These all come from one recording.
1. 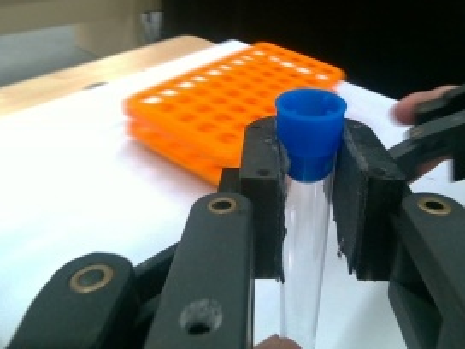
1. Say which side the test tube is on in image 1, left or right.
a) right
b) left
a) right
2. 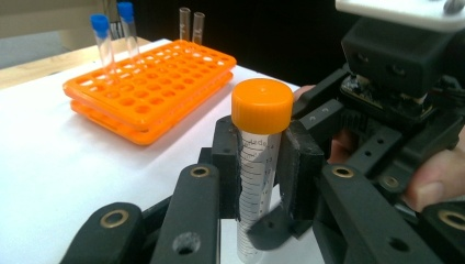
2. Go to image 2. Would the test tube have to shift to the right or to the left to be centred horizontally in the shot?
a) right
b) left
a) right
